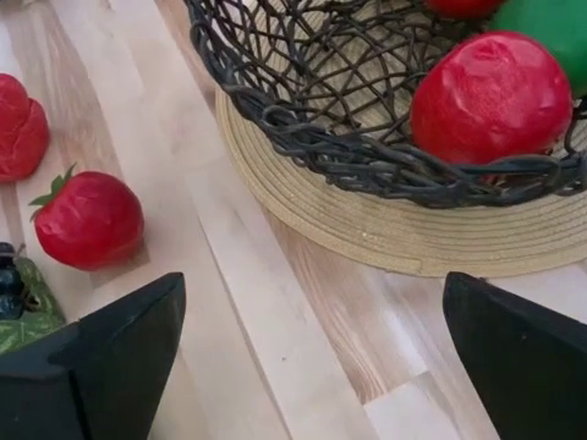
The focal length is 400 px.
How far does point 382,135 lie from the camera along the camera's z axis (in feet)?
0.980

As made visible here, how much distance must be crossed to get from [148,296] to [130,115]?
303 mm

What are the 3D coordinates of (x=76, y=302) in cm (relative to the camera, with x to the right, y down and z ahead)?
(-15.6, 5.9, 27.7)

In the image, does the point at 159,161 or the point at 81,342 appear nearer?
the point at 81,342

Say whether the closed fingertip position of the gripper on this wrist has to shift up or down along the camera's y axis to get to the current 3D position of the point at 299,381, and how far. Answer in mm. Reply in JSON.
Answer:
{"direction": "down", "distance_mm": 78}

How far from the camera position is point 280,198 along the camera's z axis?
28.9 cm

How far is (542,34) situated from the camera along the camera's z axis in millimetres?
237

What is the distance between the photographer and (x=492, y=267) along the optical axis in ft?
0.819

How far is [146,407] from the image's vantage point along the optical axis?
0.083 m

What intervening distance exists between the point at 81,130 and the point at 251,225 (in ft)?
0.626

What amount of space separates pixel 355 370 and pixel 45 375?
0.677 ft

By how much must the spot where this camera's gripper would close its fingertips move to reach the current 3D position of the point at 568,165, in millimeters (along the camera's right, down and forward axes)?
(97, -40, 43)

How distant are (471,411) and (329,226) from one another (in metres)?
0.136

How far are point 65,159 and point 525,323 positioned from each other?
362 mm

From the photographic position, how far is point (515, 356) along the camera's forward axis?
79mm

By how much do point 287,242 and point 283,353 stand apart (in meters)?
0.074

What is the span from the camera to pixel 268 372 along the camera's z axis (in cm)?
24.1

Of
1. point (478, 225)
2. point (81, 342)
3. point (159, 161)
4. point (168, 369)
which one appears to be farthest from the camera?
point (159, 161)

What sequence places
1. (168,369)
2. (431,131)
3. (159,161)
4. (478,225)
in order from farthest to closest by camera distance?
(159,161) → (478,225) → (431,131) → (168,369)

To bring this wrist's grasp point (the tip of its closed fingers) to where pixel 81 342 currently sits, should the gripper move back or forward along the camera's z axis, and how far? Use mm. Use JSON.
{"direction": "back", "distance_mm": 44}

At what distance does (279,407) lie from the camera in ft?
0.760

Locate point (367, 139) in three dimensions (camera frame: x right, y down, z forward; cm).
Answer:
(3.0, -3.3, 16.5)

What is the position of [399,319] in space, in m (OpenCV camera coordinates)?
(0.064, 0.061, 0.245)

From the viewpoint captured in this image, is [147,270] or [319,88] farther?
[319,88]

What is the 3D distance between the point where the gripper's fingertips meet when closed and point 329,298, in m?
0.151

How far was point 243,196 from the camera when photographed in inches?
11.65

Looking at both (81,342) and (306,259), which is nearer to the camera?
(81,342)
